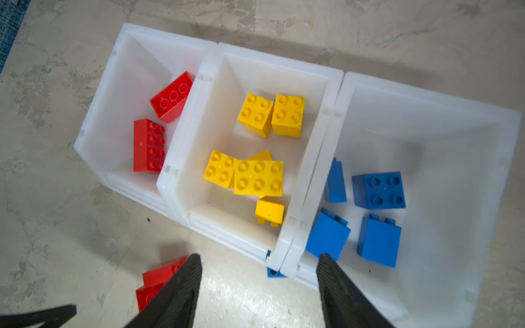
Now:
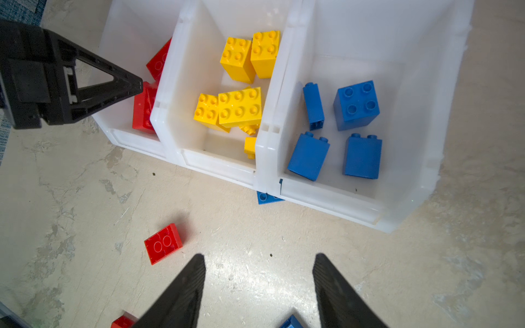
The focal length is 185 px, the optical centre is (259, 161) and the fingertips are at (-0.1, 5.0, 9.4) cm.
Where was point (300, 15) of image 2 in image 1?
[336, 103]
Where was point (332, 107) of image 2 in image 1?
[350, 179]
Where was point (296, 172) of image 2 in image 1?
[313, 255]
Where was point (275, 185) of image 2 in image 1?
[292, 271]
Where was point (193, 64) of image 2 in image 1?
[209, 123]
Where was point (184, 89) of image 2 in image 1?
[197, 149]
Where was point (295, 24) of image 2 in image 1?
[331, 111]
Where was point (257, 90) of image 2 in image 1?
[279, 165]
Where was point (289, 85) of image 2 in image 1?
[321, 180]
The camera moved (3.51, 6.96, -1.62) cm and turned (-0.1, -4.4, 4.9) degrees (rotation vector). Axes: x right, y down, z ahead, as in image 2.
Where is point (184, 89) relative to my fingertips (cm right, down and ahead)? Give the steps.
Match in image 1: (197, 149)
Lens distortion: small
Corrected for the turn = (197, 149) rotated by (0.1, 4.4, -4.9) degrees = (212, 154)
Parallax in y = 154 - 89 = 65 px
Pixels from centre = 154 - 161 = -7 px
Depth = (focal length × move down - pixels from centre × move ahead) / parallax = (185 × 6.96 - (-7) × (-1.62)) / 65 = (1287.6 - 11.34) / 65 = 1276.26 / 65 = 19.6 cm
Right of the camera ≈ -8.0 cm
Down from the camera ≈ -7.2 cm
Offset = (right, down, depth) - fingertips = (-8.0, -7.2, 19.6) - (-0.1, 5.0, 9.4) = (-7.9, -12.2, 10.2) cm
Between the fingers? no
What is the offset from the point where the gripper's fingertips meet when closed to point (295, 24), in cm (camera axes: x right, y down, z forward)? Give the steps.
Match in image 1: (331, 111)
Lens distortion: small
Corrected for the turn = (331, 111) rotated by (0.1, 4.4, -4.9) degrees = (343, 102)
Parallax in y = 102 - 24 = 78 px
Pixels from centre = 102 - 161 = -59 px
Depth = (focal length × move down - pixels from centre × move ahead) / parallax = (185 × 6.96 - (-59) × (-1.62)) / 78 = (1287.6 - 95.58) / 78 = 1192.02 / 78 = 15.3 cm
Right of the camera ≈ 3.0 cm
Down from the camera ≈ -10.6 cm
Offset = (right, down, depth) - fingertips = (3.0, -10.6, 15.3) - (-0.1, 5.0, 9.4) = (3.1, -15.6, 5.9) cm
Between the fingers? no
